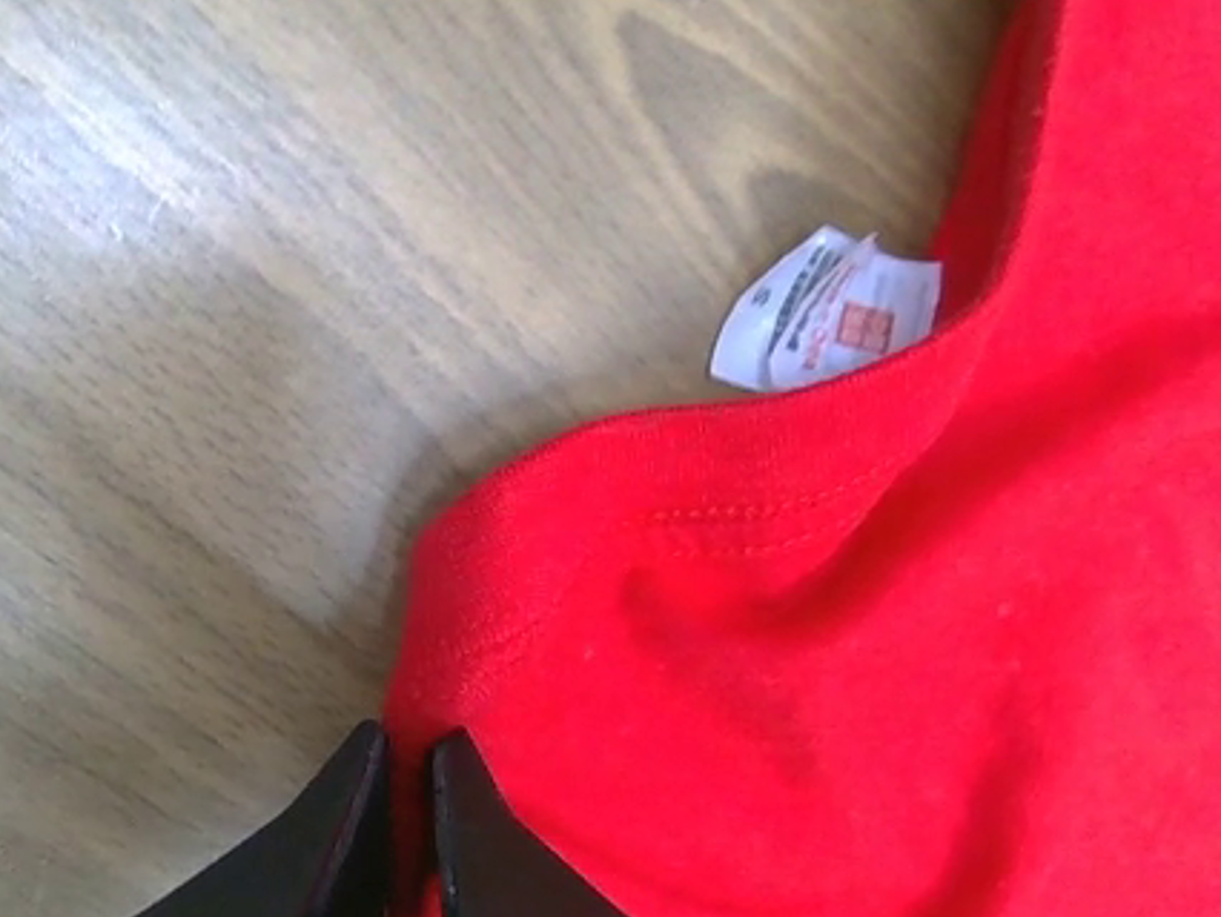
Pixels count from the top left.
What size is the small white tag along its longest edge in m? 0.034m
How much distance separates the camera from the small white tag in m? 0.159m
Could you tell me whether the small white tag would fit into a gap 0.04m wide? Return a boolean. true
